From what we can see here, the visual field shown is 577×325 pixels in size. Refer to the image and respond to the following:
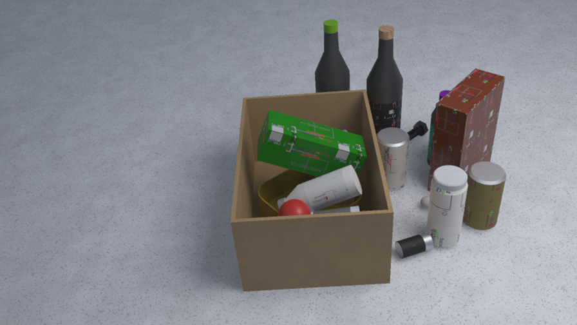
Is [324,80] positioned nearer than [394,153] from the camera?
No

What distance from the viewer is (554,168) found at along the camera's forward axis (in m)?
1.22

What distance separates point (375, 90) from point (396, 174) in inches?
7.01

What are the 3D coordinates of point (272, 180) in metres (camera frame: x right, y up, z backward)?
(-0.034, -0.038, -1.171)

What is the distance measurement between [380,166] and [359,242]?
0.14 m

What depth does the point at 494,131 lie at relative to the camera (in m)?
1.19

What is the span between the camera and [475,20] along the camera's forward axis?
1.81 metres

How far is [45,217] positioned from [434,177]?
807 millimetres

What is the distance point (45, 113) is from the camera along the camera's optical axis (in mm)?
1556

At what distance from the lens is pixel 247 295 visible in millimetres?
1013

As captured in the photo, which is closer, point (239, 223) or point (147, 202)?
point (239, 223)

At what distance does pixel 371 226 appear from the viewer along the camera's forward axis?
0.92 meters

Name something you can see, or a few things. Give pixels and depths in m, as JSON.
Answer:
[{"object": "jar", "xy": [446, 205], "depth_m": 0.997}, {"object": "box", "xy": [466, 122], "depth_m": 1.043}, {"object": "bottle", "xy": [327, 189], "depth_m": 1.003}, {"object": "can", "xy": [394, 156], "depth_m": 1.141}]

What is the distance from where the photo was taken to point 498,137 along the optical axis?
1323mm

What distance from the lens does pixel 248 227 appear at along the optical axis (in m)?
0.92

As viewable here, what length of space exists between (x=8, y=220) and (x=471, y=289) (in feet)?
3.10

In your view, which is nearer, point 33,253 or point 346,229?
point 346,229

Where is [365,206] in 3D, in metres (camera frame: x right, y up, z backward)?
(0.157, -0.090, -1.166)
